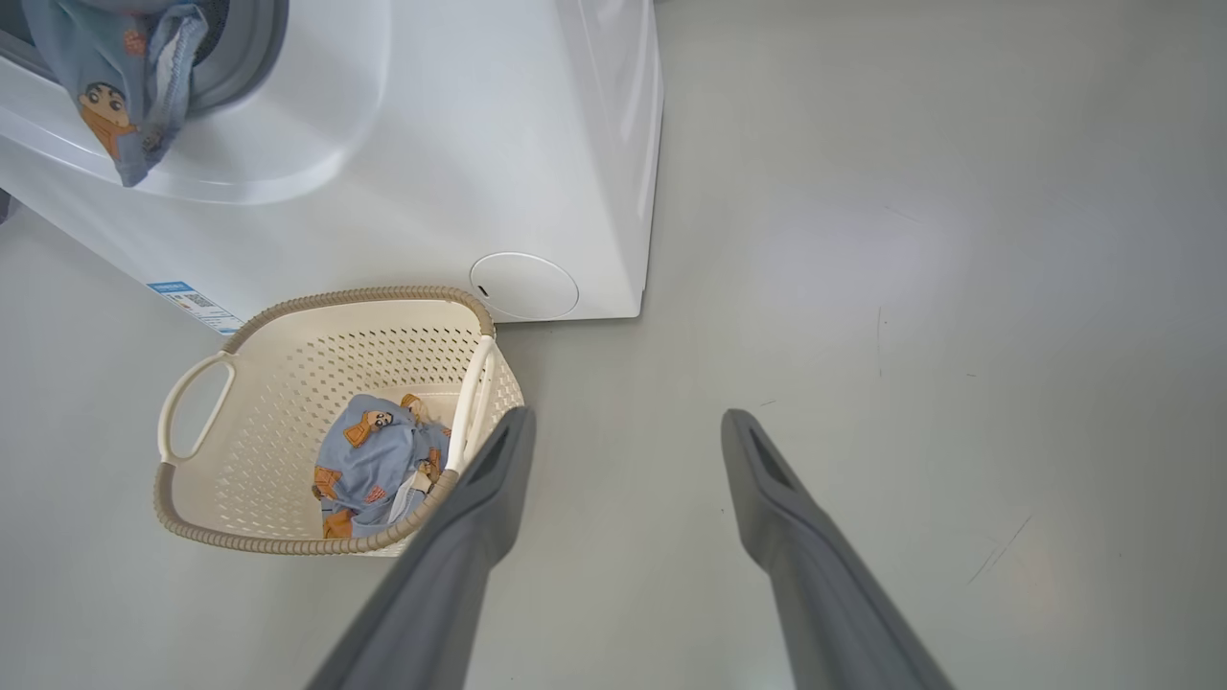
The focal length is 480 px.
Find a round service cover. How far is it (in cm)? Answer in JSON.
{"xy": [522, 287], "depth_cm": 46.2}
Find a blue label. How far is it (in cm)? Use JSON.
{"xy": [187, 299], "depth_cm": 55.2}
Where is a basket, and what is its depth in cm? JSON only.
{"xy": [269, 382], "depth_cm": 46.2}
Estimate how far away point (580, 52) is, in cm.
28.9
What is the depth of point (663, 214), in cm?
58.3
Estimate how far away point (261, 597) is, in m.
0.45
